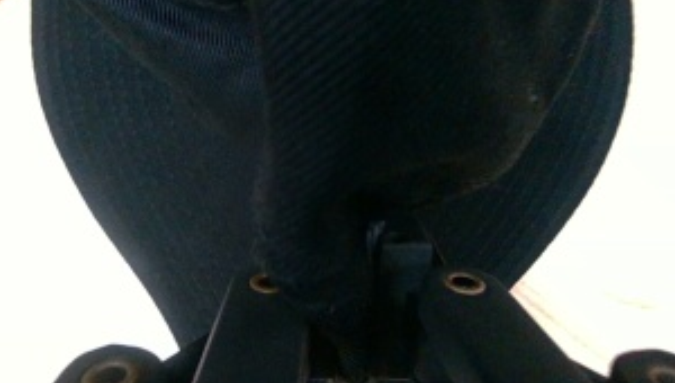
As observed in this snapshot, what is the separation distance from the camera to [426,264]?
0.274 feet

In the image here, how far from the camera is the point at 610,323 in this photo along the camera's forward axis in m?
0.222

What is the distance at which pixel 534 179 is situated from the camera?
0.530 feet

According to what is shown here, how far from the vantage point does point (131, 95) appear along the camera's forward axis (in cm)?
15.8

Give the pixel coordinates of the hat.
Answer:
(354, 140)

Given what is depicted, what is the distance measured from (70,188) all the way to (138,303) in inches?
2.18

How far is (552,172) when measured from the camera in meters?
0.164

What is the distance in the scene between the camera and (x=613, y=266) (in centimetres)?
22.2

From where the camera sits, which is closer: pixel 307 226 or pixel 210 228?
pixel 307 226

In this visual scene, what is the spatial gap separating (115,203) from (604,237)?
0.652 ft

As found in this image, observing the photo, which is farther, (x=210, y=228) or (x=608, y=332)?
(x=608, y=332)

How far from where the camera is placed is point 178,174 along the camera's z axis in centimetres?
15.8

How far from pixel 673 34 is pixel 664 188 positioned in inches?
2.60

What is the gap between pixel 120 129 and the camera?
157mm

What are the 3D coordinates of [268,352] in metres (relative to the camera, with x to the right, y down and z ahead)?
(-0.009, 0.021, 0.063)

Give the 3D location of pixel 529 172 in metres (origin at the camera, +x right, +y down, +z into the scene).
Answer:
(0.060, -0.006, 0.161)

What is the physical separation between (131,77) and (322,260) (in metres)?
0.113
